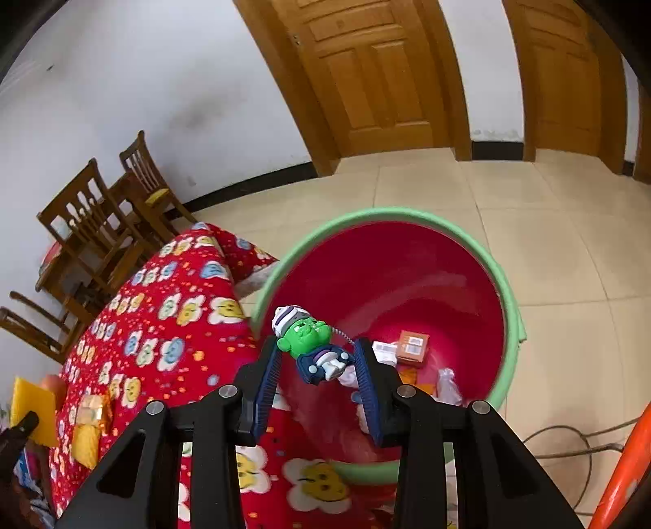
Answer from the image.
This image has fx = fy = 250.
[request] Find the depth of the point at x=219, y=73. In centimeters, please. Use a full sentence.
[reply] The camera is separated from the point at x=219, y=73 by 105.1 cm.
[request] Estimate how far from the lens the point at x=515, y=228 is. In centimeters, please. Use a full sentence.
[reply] Along the camera's viewing axis, the point at x=515, y=228 is 76.7 cm out.
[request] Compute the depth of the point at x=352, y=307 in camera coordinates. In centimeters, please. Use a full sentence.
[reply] The range from the camera to the point at x=352, y=307 is 34.4 cm.
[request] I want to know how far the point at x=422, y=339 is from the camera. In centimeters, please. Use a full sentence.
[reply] From the viewpoint of this photo, the point at x=422, y=339 is 34.6 cm away.
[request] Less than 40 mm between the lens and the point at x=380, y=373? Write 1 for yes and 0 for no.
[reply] 0
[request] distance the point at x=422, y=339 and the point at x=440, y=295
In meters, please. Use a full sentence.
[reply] In the real scene, the point at x=422, y=339 and the point at x=440, y=295 are separated by 0.093 m, point to point.
